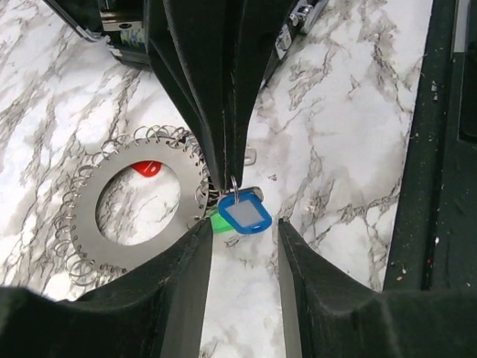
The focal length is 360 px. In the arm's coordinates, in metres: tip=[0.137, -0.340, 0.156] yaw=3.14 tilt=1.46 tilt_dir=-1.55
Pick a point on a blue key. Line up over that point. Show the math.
Blue key: at (248, 215)
Spot straight below the gripper: (291, 313)
Error right in the image: about -0.007 m
Error up in the image: about 0.028 m
Image right, in the arm's axes = (cos(yaw), sin(yaw)) = (cos(3.14), sin(3.14)) = (-1.000, 0.002)
Image up, in the arm's axes = (-sin(yaw), cos(yaw)) = (-0.002, -1.000)
Move = error right * image right + error up * image up = -0.007 * (-1.000, 0.002) + 0.028 * (-0.002, -1.000) = (0.007, -0.028) m
Goal = tip + move = (0.137, -0.340) + (0.007, -0.028) = (0.144, -0.368) m
Length of the move = sqrt(0.007^2 + (-0.028)^2) = 0.029 m
Lined up to begin with (within 0.02 m)? 0.029 >= 0.02, so no
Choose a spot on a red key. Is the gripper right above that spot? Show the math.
Red key: at (146, 168)
Spot straight below the gripper: (291, 313)
Error right in the image: about -0.136 m
Error up in the image: about 0.146 m
Image right, in the arm's axes = (cos(yaw), sin(yaw)) = (cos(3.14), sin(3.14)) = (-1.000, 0.002)
Image up, in the arm's axes = (-sin(yaw), cos(yaw)) = (-0.002, -1.000)
Move = error right * image right + error up * image up = -0.136 * (-1.000, 0.002) + 0.146 * (-0.002, -1.000) = (0.136, -0.146) m
Goal = tip + move = (0.137, -0.340) + (0.136, -0.146) = (0.273, -0.486) m
Length of the move = sqrt(0.136^2 + (-0.146)^2) = 0.200 m
Lined up (within 0.02 m)? 0.200 >= 0.02, so no
